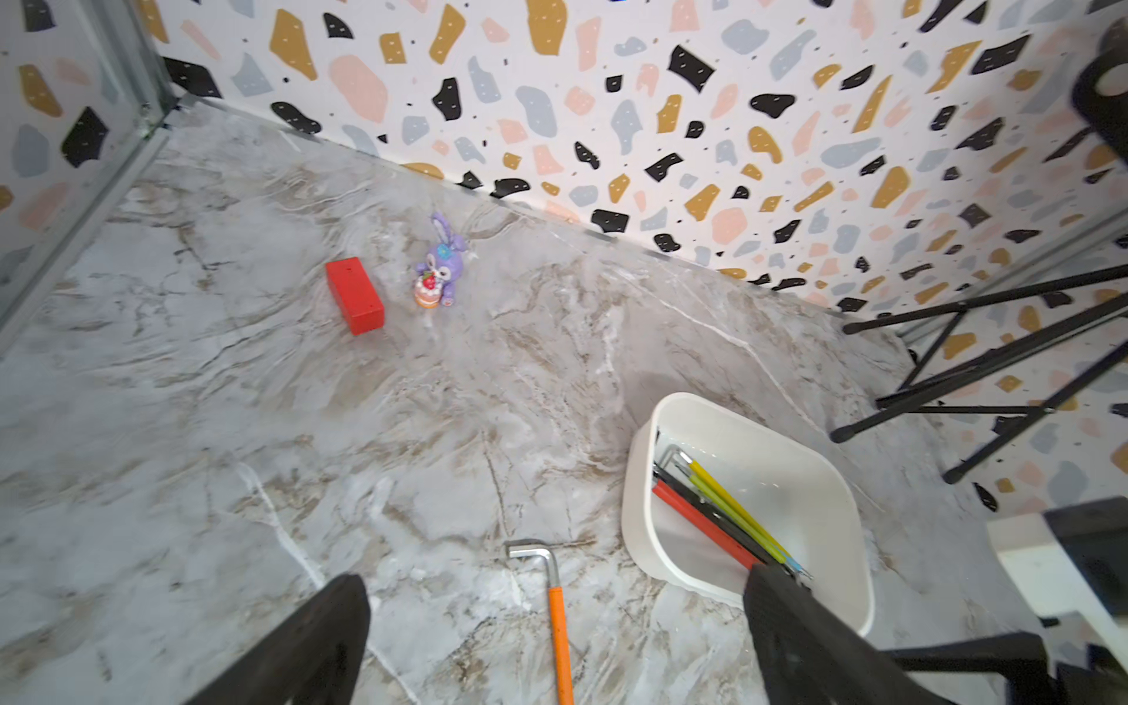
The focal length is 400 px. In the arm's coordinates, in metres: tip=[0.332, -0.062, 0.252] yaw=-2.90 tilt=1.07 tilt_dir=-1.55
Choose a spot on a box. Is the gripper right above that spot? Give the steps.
Box: pixel (640, 463)
Spot straight below the gripper: (434, 620)
Gap right in the image ≈ 0.151 m
Gap up in the image ≈ 0.109 m
Image right, in the arm's axes = (cos(yaw), sin(yaw)) = (cos(-2.90), sin(-2.90)) = (-0.971, -0.239)
Image up, in the arm's axes = (-sin(yaw), cos(yaw)) = (0.239, -0.971)
Move = gap right × image right + gap up × image up = 0.151 × (-0.971, -0.239) + 0.109 × (0.239, -0.971) = (-0.121, -0.142) m
Target = tip + move = (0.332, -0.062) + (-0.121, -0.142) = (0.211, -0.204) m
Length of the move = √((-0.121)² + (-0.142)²) = 0.187 m
Lined up (within 0.02 m)? 0.187 ≥ 0.02, so no
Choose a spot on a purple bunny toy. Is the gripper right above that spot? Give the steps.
Purple bunny toy: pixel (442, 262)
Spot straight below the gripper: (434, 620)
Gap right in the image ≈ -0.042 m (measured parallel to the ground, though from here the point appears right of the landing spot)
Gap up in the image ≈ 0.265 m
Image right, in the arm's axes = (cos(yaw), sin(yaw)) = (cos(-2.90), sin(-2.90)) = (-0.971, -0.239)
Image up, in the arm's axes = (-sin(yaw), cos(yaw)) = (0.239, -0.971)
Move = gap right × image right + gap up × image up = -0.042 × (-0.971, -0.239) + 0.265 × (0.239, -0.971) = (0.104, -0.247) m
Target = tip + move = (0.332, -0.062) + (0.104, -0.247) = (0.436, -0.309) m
Length of the move = √(0.104² + (-0.247)²) = 0.268 m
Lined up (within 0.02 m)? 0.268 ≥ 0.02, so no
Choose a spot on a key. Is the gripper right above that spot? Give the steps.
Key: pixel (559, 628)
Spot straight below the gripper: (434, 620)
Gap right in the image ≈ 0.092 m
Gap up in the image ≈ -0.005 m
Image right, in the arm's axes = (cos(yaw), sin(yaw)) = (cos(-2.90), sin(-2.90)) = (-0.971, -0.239)
Image up, in the arm's axes = (-sin(yaw), cos(yaw)) = (0.239, -0.971)
Move = gap right × image right + gap up × image up = 0.092 × (-0.971, -0.239) + (-0.005) × (0.239, -0.971) = (-0.091, -0.017) m
Target = tip + move = (0.332, -0.062) + (-0.091, -0.017) = (0.241, -0.079) m
Length of the move = √((-0.091)² + (-0.017)²) = 0.093 m
Lined up (within 0.02 m)? 0.093 ≥ 0.02, so no
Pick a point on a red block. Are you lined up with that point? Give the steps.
Red block: pixel (353, 296)
Spot straight below the gripper: (434, 620)
Gap right in the image ≈ -0.107 m
Gap up in the image ≈ 0.224 m
Image right, in the arm's axes = (cos(yaw), sin(yaw)) = (cos(-2.90), sin(-2.90)) = (-0.971, -0.239)
Image up, in the arm's axes = (-sin(yaw), cos(yaw)) = (0.239, -0.971)
Move = gap right × image right + gap up × image up = -0.107 × (-0.971, -0.239) + 0.224 × (0.239, -0.971) = (0.157, -0.192) m
Target = tip + move = (0.332, -0.062) + (0.157, -0.192) = (0.489, -0.254) m
Length of the move = √(0.157² + (-0.192)²) = 0.248 m
Lined up (within 0.02 m)? 0.248 ≥ 0.02, so no
